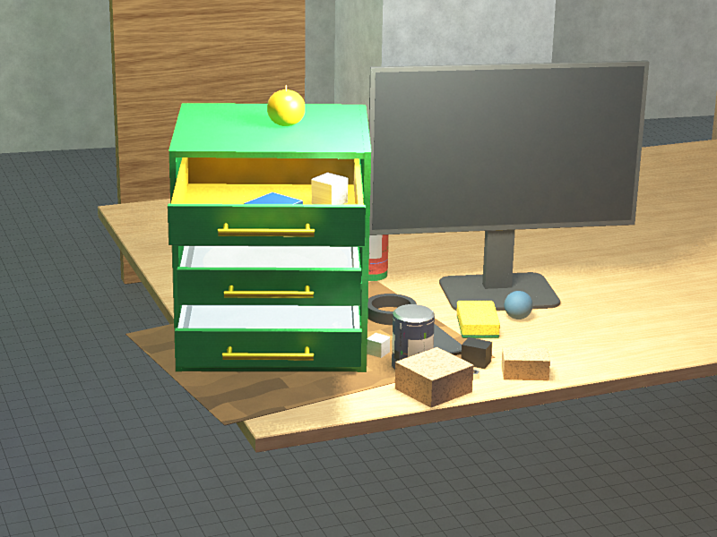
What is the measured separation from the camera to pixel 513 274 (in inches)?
126.83

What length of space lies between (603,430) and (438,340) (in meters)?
1.332

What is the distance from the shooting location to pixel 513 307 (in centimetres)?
300.2

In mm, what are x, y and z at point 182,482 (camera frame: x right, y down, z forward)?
(-430, 524, 3821)

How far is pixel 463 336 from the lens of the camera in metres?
2.941

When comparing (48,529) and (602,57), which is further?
(602,57)

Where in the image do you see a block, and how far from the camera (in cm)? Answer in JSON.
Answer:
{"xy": [330, 190], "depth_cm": 259.7}

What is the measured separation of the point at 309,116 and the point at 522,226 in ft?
1.720

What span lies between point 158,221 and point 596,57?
11.655 ft

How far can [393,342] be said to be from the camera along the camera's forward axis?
9.163 ft

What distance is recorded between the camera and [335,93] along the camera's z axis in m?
5.022

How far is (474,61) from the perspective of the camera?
4.730m

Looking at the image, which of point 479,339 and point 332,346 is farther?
point 479,339

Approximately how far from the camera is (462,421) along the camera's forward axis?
414.8 centimetres

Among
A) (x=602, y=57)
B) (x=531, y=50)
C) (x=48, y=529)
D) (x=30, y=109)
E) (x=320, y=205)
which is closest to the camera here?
(x=320, y=205)

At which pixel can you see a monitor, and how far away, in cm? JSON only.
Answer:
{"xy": [505, 157], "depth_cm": 303.6}

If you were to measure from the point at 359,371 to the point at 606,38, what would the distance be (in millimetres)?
4129

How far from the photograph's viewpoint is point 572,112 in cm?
302.2

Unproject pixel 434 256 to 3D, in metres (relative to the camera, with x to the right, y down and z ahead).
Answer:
(0.161, -0.026, 3.334)
